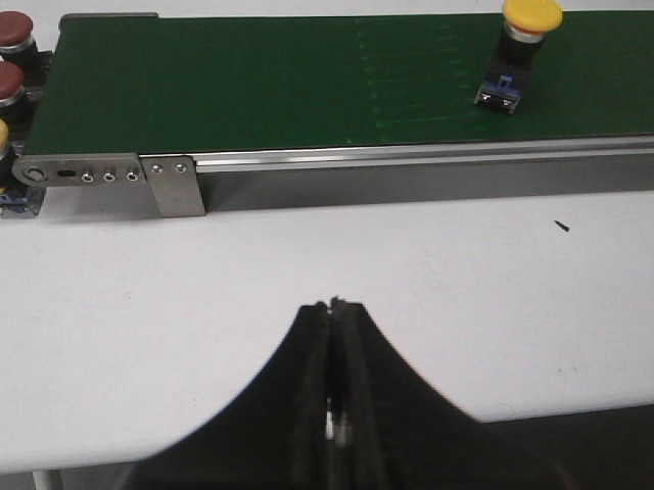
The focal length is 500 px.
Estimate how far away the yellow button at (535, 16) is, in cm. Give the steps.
True span ~ 3.6 cm
Edge pixels: (505, 16), (561, 16)
Span in pixels = 561 - 505 = 56 px
Depth = focal length * true span / span in pixels = 500 * 3.6 / 56 = 32.1 cm
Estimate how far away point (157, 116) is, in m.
0.355
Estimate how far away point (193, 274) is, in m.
0.365
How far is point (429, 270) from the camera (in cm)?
37.5
